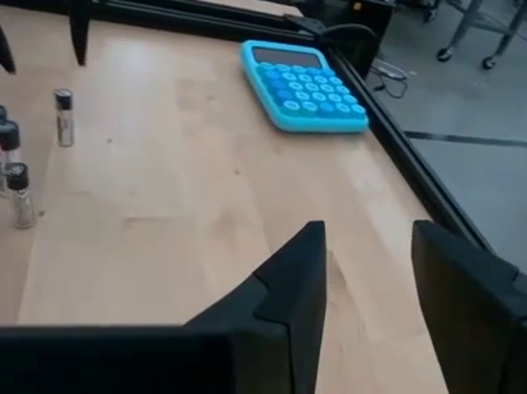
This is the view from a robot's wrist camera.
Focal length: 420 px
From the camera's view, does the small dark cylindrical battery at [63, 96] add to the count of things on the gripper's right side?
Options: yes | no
no
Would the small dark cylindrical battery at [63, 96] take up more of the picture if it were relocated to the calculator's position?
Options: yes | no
no
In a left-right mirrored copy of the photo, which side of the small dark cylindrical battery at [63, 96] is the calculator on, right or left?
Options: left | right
left
